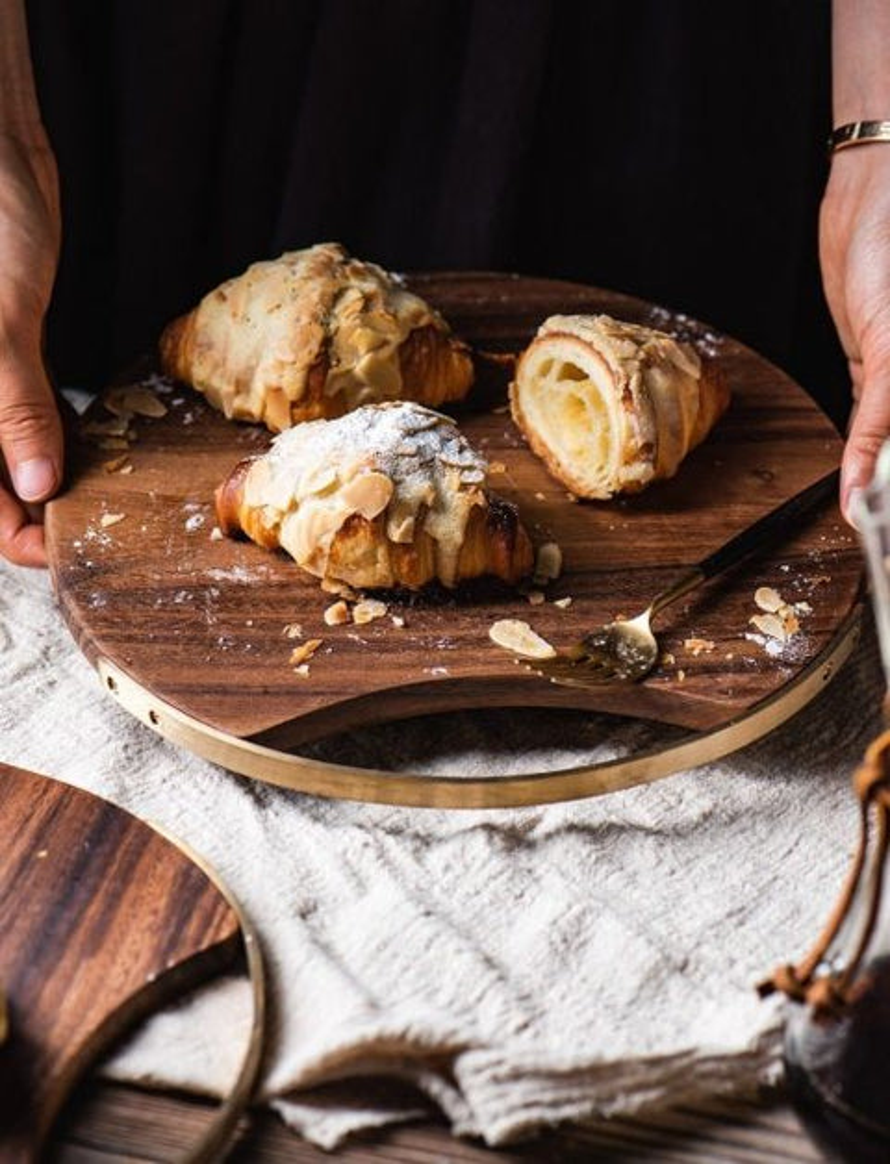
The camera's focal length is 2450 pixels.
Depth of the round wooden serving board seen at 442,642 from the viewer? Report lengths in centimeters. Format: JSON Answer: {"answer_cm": 93.3}
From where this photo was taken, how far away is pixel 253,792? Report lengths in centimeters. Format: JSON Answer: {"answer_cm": 91.3}
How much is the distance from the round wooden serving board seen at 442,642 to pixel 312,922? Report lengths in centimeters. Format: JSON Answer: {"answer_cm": 13.0}
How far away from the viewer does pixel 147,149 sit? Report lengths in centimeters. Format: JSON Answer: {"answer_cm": 118.9}
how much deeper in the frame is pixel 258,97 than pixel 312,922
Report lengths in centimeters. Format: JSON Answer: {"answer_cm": 33.1}
